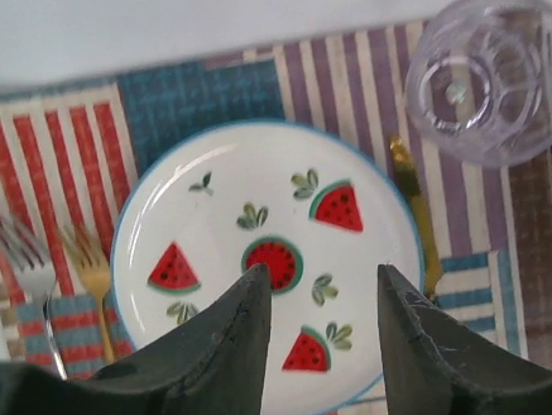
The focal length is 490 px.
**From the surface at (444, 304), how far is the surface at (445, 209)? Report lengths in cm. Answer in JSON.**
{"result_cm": 6.7}

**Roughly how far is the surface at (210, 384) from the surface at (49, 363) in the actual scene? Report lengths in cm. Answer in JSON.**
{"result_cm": 34.5}

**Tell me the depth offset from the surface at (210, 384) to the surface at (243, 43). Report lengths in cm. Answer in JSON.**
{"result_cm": 25.5}

